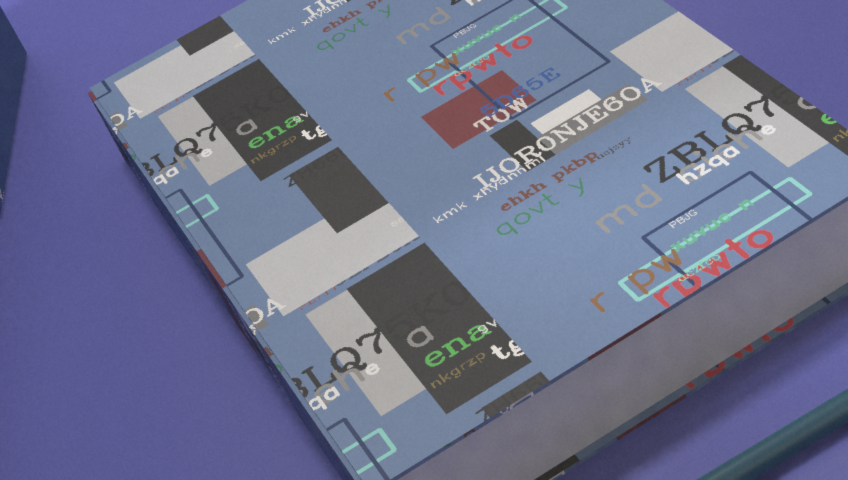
Tell me the distance between the camera and the spot at (133, 185). Round it.
Maybe 0.44 m.

Estimate how far from the lens the spot at (271, 139) is. Round it.
Somewhere near 0.39 m.

For the spot at (164, 117) and the spot at (445, 442), how much farther from the camera is the first? Round it.
Around 0.11 m, I think.

what is distance of the spot at (33, 188) to the camera
Round it.
Close to 0.45 m.

the depth at the spot at (591, 282)? Round it.
About 0.33 m from the camera.

dist the spot at (133, 185) to the spot at (33, 188)? Round it.
About 0.03 m apart.

What's the distance from my viewpoint to the spot at (353, 92)? Round it.
Maybe 0.40 m.

